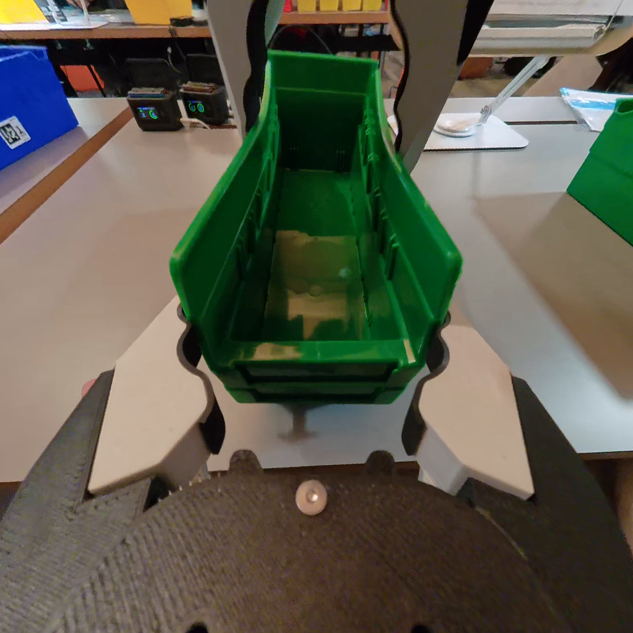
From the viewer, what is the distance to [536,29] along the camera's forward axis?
1.080 ft

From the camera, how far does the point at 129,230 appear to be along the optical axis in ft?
1.04

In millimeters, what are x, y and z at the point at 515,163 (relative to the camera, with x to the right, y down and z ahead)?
(321, -247, 429)

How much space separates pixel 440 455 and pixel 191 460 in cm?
6.0

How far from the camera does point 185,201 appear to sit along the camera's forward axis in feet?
1.17

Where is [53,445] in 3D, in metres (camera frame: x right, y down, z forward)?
(-0.062, 0.030, 0.062)

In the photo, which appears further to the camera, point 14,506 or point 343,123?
point 343,123

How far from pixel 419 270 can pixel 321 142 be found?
0.859 feet

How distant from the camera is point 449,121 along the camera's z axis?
0.51 meters

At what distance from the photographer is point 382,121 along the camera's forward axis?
186 millimetres

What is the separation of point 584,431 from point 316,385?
0.20 meters

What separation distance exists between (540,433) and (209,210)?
0.13 metres

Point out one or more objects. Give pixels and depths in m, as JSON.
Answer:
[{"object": "small lit screen", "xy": [148, 113], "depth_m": 0.477}, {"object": "blue bin", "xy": [27, 103], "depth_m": 0.410}, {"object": "white sticker", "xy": [14, 132], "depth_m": 0.398}, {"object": "green bins", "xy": [315, 239], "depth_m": 0.262}]

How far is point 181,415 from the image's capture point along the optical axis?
0.227ft

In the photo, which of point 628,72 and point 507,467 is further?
point 628,72

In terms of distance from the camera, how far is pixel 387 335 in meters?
0.15

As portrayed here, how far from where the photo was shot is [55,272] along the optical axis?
27.3cm

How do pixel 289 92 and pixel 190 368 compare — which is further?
pixel 289 92
